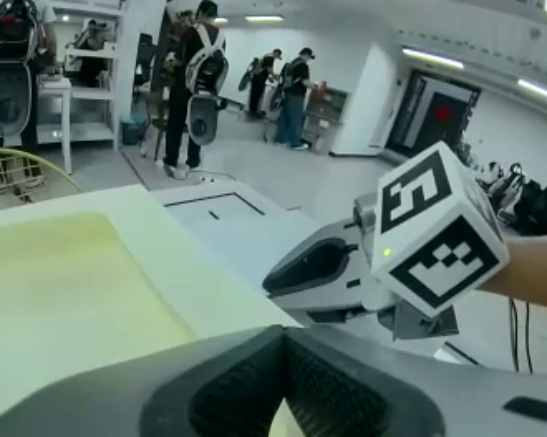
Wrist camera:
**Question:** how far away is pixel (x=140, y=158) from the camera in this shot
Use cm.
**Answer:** 237.3

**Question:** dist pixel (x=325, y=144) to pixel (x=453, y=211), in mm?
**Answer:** 4905

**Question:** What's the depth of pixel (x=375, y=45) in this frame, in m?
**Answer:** 3.732

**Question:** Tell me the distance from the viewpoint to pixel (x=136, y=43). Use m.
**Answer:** 2.186

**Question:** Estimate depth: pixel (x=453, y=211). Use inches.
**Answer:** 4.5

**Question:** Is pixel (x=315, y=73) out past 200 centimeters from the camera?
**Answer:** yes

